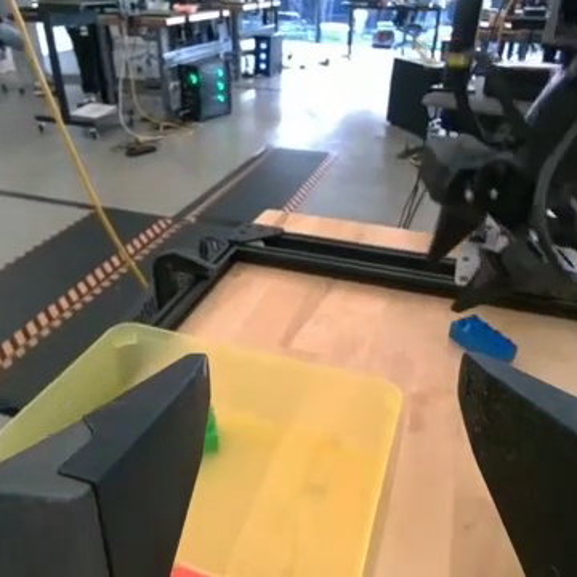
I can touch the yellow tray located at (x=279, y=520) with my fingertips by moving sixteen millimetres to the left, two hundred twenty millimetres down and one hundred ninety-three millimetres forward.
